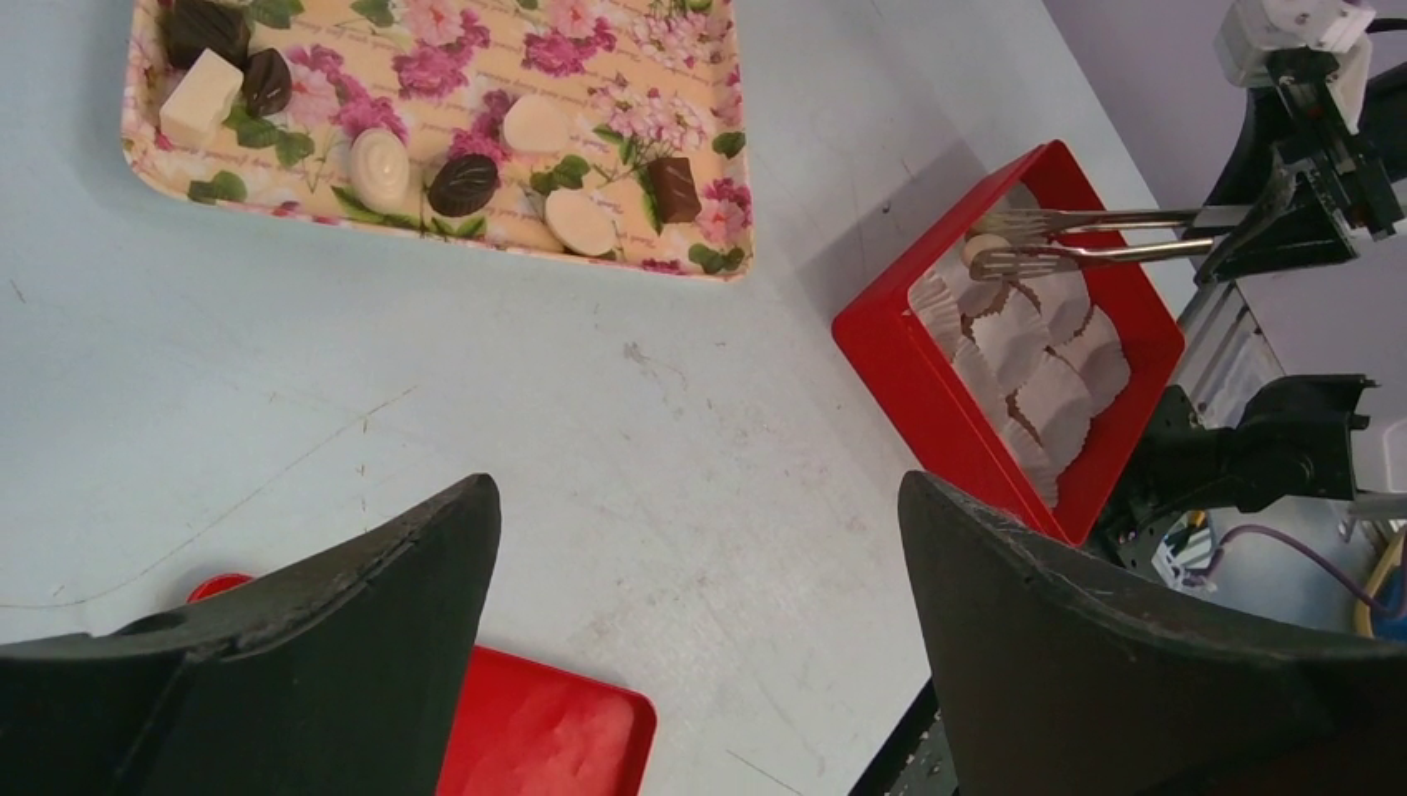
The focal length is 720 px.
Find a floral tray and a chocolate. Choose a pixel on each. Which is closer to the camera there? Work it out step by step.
Floral tray: pixel (417, 67), depth ≈ 35.4 cm
Chocolate: pixel (671, 174), depth ≈ 40.5 cm
Depths: 35.4 < 40.5
Closer to the camera: floral tray
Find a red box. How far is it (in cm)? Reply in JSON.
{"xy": [886, 344], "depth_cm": 43.2}
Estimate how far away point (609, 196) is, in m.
0.396
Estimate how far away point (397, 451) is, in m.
0.317
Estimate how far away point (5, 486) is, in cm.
25.0
